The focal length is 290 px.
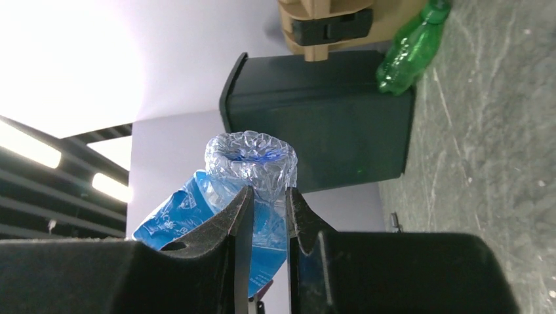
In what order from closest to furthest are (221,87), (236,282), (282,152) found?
(236,282)
(282,152)
(221,87)

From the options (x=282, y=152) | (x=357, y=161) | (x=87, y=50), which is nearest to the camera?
(x=282, y=152)

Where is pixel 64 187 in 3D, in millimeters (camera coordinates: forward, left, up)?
(2147, 1668, -242)

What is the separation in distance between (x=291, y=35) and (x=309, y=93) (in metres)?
0.11

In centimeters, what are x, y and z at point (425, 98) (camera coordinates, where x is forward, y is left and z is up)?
(46.7, -23.4, 9.5)

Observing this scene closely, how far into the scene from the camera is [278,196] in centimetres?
15.3

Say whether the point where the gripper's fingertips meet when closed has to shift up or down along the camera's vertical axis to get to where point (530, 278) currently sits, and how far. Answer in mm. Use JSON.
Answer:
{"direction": "down", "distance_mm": 97}

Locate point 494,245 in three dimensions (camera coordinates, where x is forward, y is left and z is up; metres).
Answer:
(0.316, -0.237, -0.101)

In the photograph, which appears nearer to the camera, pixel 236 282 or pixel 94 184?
pixel 236 282

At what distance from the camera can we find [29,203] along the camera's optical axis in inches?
76.74

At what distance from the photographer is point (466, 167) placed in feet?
1.18

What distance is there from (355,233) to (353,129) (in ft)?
1.69

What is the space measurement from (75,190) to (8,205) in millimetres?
413

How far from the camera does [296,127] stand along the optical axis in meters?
0.53

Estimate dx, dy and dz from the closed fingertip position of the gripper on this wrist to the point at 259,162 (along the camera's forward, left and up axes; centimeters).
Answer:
(0.9, 0.8, 1.5)

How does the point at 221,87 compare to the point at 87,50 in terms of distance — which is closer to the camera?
the point at 87,50

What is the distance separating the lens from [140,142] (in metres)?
1.06

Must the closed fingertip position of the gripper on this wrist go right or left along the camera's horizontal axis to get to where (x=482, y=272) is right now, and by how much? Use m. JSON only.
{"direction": "right", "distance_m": 0.028}

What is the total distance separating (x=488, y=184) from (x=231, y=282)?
0.34m

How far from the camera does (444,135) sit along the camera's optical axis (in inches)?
16.24

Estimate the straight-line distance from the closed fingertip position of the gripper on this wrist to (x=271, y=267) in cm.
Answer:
4.5

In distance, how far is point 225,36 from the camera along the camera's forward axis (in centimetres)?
72.2

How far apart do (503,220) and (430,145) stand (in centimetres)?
18.5

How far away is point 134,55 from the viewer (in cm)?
76.6

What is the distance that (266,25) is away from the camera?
69.5 cm

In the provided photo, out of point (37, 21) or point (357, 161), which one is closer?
point (357, 161)

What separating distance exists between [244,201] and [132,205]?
1.02 metres
